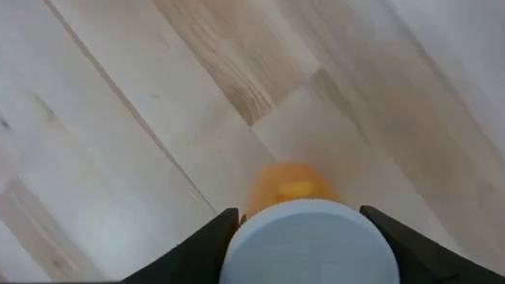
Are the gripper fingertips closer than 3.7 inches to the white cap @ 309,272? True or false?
True
